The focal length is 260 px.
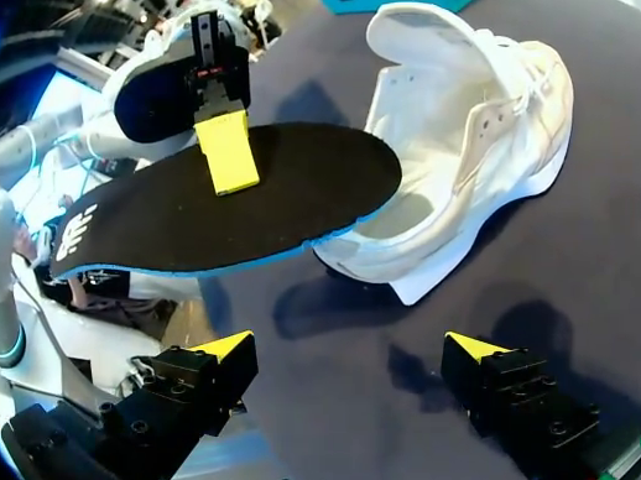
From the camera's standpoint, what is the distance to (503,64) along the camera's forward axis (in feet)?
0.345

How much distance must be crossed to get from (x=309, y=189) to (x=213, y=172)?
0.156 ft

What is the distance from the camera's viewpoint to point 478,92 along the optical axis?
14.6 centimetres

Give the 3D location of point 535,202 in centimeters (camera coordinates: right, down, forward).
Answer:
(17.3, -3.2, 15.7)

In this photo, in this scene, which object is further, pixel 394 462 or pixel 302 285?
pixel 302 285

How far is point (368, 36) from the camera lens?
111 millimetres

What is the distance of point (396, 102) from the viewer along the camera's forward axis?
0.154 m

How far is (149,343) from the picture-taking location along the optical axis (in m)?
2.321

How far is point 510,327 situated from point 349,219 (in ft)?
0.506

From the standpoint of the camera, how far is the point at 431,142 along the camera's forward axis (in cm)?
18.5

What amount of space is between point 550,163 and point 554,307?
0.364ft

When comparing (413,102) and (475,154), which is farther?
(413,102)

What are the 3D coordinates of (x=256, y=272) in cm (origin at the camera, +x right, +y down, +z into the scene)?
(-8.7, 4.4, 34.6)

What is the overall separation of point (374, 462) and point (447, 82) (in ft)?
1.089

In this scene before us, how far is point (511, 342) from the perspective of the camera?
14.5 centimetres

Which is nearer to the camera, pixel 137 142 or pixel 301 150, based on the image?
pixel 301 150

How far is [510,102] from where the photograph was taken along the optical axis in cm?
9.8

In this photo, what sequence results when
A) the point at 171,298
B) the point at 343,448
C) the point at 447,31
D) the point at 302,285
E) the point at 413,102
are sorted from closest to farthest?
the point at 447,31 → the point at 413,102 → the point at 343,448 → the point at 302,285 → the point at 171,298

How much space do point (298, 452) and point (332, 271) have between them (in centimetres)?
22.4

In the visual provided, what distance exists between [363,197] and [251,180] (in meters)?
0.052

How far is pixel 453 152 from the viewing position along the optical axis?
0.609 ft

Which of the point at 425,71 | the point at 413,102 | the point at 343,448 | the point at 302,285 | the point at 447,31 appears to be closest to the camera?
the point at 447,31

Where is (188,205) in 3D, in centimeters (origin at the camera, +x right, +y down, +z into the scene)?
(-6.2, -1.6, 11.0)
